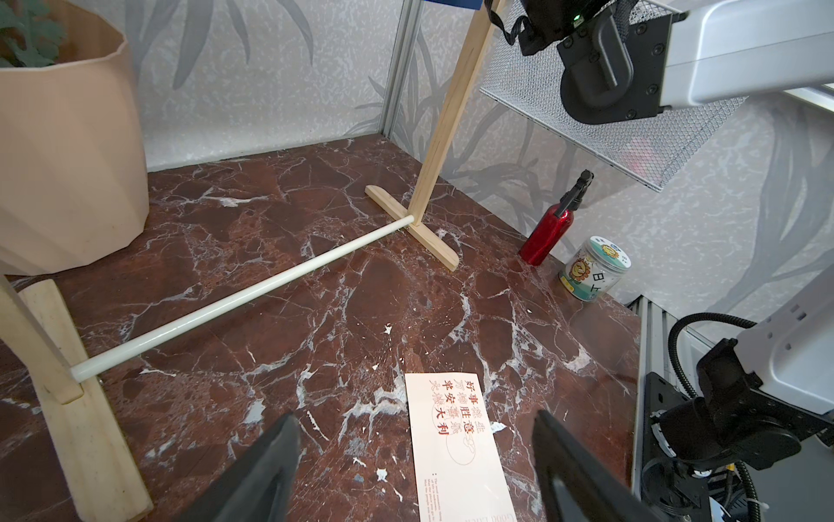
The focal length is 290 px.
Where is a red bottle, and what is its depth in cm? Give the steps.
Location: (569, 205)
Edges: (527, 262), (591, 172)
Span in the image = √((591 - 527)² + (262 - 172)²) = 110 px
Actual span ≈ 18.8 cm
Depth = focal length × actual span / span in the image = 290 × 18.8 / 110 = 49.6 cm
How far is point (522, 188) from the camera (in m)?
0.686
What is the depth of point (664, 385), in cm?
43.9
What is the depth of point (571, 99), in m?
0.233
